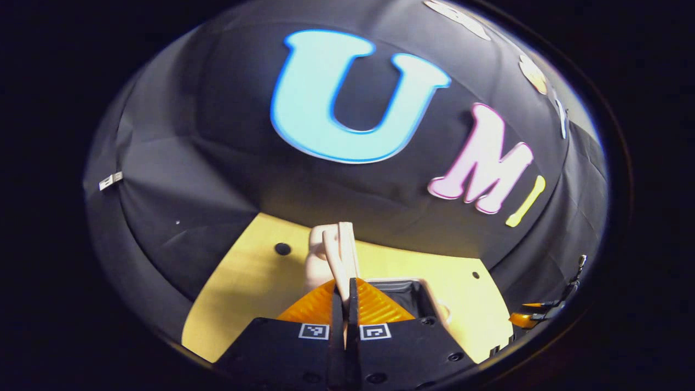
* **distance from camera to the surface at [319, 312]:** 7.8cm
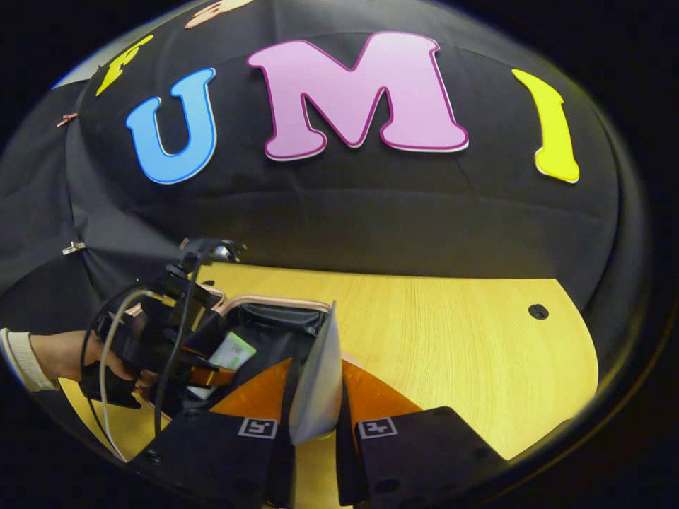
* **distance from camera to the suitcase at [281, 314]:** 37.4cm
